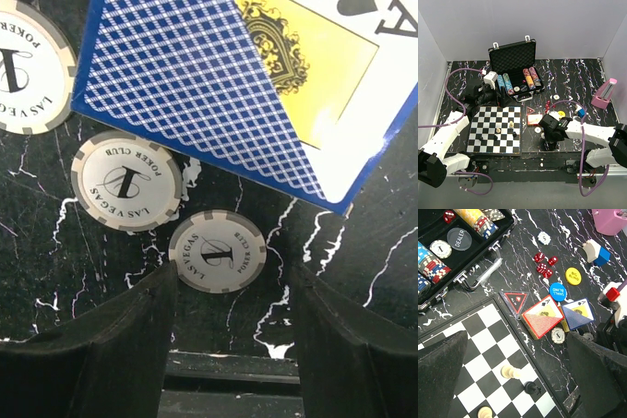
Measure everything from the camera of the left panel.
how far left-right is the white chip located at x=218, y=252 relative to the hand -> Close to 0.6 centimeters to the left.
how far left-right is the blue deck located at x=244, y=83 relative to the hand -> Close to 0.4 centimeters to the right.
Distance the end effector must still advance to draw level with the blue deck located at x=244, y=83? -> It's 1.2 centimeters.
